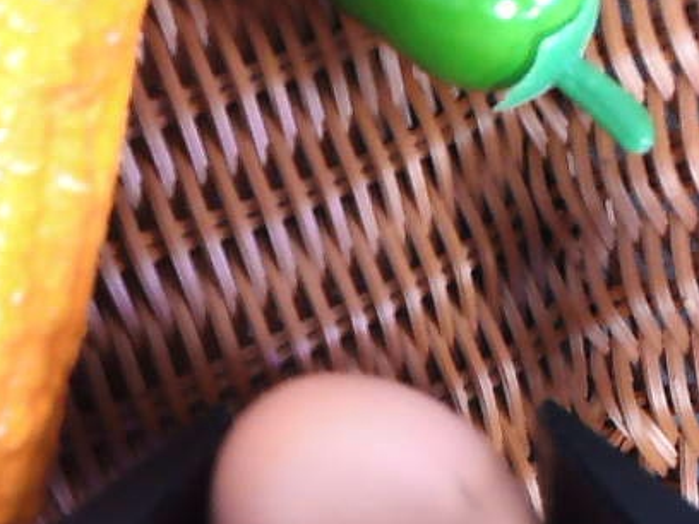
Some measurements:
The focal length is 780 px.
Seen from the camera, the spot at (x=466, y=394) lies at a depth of 5.7 in.
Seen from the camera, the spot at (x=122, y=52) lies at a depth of 3.8 in.
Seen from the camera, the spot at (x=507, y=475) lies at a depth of 3.9 in.
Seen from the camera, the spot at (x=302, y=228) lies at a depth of 5.4 in.
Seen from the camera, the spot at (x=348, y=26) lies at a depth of 5.4 in.
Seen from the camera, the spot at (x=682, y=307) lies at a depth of 5.1 in.
